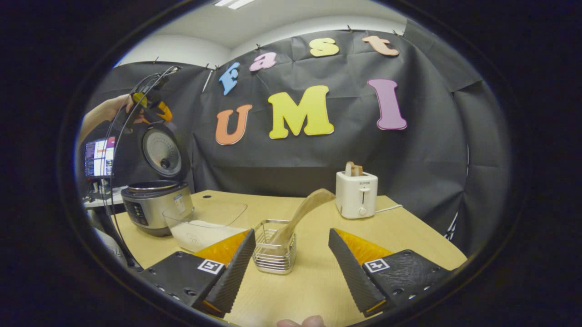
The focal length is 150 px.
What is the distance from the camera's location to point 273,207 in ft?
2.13

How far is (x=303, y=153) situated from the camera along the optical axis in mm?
710

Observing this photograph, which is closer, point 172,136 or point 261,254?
point 261,254

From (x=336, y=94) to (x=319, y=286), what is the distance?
80.2cm

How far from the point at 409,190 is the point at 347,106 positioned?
542 millimetres

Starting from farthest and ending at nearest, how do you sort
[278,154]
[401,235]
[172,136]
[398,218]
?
[278,154], [398,218], [172,136], [401,235]

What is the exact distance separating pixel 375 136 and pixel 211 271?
70.0 cm

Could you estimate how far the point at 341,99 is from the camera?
582 millimetres

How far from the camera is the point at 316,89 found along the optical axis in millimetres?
631

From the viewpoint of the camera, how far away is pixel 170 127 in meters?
0.34

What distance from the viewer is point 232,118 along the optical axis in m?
0.91

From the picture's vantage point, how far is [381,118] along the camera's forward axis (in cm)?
51.3

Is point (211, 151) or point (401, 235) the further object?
point (211, 151)

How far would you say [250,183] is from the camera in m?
0.88

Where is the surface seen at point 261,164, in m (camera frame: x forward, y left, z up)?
(0.816, 0.148, 0.079)

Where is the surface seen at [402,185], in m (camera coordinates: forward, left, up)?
(0.556, -0.535, -0.042)

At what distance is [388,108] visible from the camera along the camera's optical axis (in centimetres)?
48.3

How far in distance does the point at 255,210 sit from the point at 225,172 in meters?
0.49

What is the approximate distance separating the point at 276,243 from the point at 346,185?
323mm

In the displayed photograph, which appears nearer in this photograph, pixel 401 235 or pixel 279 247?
pixel 279 247

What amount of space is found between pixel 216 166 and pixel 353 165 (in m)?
0.89

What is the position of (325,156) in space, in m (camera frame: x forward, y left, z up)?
(0.666, -0.169, 0.108)

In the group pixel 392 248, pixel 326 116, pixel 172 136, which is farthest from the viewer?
pixel 326 116
